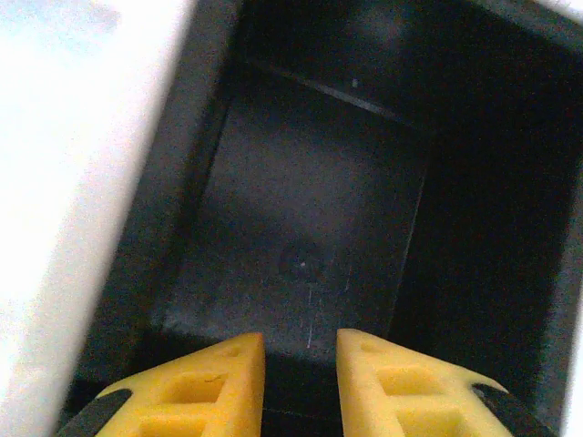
### How far apart are the jaw tips and the black tray @ (300, 200)? Report lengths in millimeters. A rough figure will do.
approx. 74 millimetres

